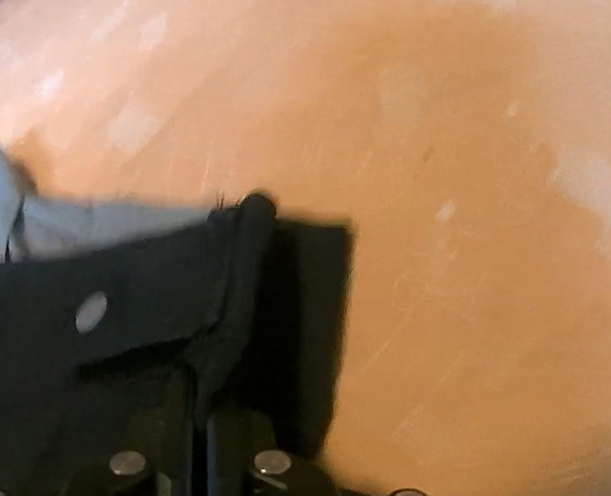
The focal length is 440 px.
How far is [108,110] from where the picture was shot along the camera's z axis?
0.211m

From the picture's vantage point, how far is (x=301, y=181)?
148 mm

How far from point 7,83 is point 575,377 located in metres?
0.433

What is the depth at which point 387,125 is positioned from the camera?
0.490 feet

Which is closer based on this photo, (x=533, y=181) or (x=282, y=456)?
(x=282, y=456)

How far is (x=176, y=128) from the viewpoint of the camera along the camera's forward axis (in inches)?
7.16

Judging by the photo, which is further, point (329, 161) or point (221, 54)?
point (221, 54)

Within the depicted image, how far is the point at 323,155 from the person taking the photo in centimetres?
15.1

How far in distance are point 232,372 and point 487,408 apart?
0.219ft

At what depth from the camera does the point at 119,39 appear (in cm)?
25.9

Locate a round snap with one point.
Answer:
(91, 312)

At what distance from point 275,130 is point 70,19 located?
32.1cm

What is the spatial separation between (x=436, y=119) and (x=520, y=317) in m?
0.073

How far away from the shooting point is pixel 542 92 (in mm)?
138

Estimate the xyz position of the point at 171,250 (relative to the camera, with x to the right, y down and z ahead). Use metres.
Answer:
(-0.047, 0.001, 0.153)

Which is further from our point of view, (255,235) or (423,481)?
(255,235)

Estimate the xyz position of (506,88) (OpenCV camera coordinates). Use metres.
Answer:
(0.076, -0.057, 0.143)

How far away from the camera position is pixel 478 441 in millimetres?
93
